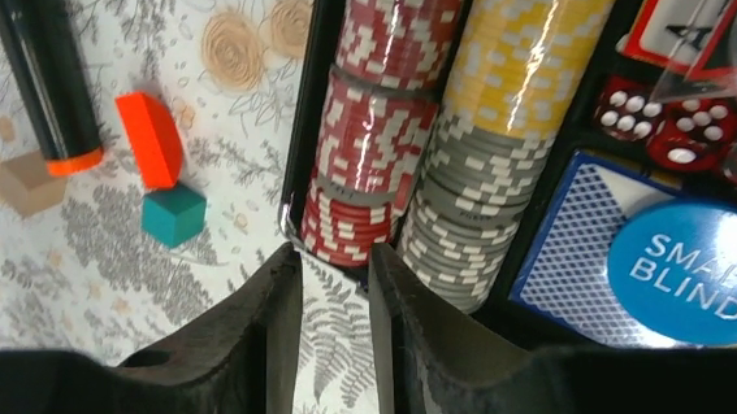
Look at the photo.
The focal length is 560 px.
Is the teal block at (173, 207) small enough across to fit a 3 inches opening? Reply YES or NO. YES
What's the red block at (147, 118)'s width in inches? Use a full sentence. The red block at (147, 118) is roughly 1.0 inches across.
Quick question, how long is the red block at (147, 118) in inches? Use a full sentence. In the real world, the longest dimension of the red block at (147, 118) is about 2.1 inches.
In this picture, how far from the camera is the tan block at (31, 190) in inches? Use a full sentence. Seen from the camera, the tan block at (31, 190) lies at a depth of 14.6 inches.
Roughly how far is the red block at (147, 118) from the teal block at (173, 207) in the actual scene in inches? Use a full sentence. The red block at (147, 118) and the teal block at (173, 207) sit about 2.0 inches from each other.
